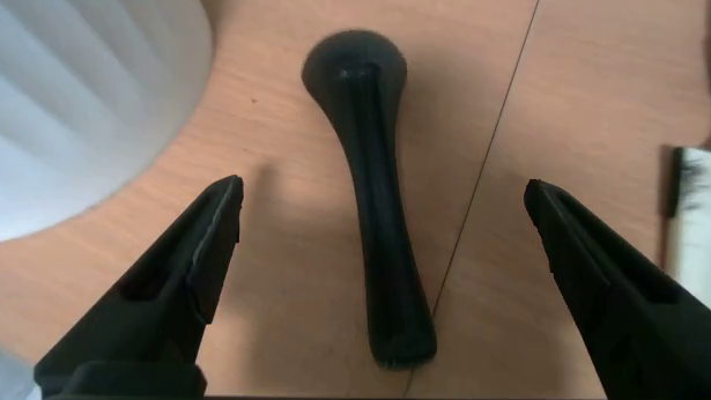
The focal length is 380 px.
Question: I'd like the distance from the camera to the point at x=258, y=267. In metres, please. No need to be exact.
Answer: 0.16

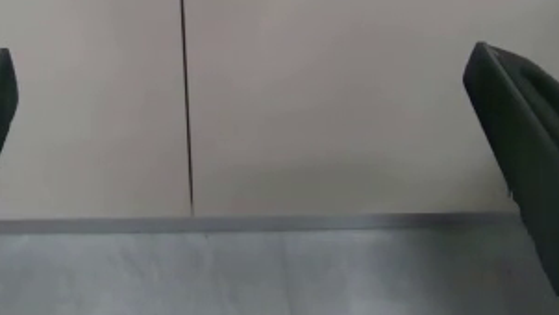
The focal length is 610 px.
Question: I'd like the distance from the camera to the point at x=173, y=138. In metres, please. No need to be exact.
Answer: 0.66

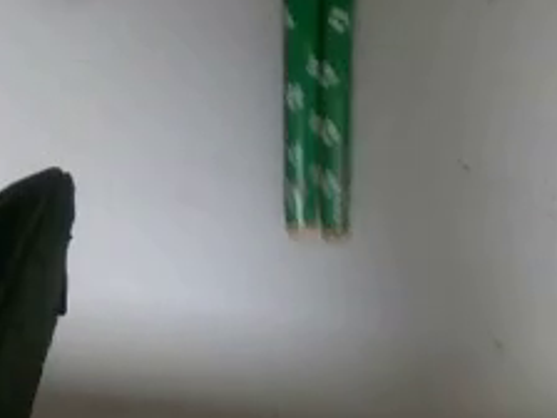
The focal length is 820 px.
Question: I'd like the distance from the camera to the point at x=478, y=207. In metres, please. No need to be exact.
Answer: 0.19

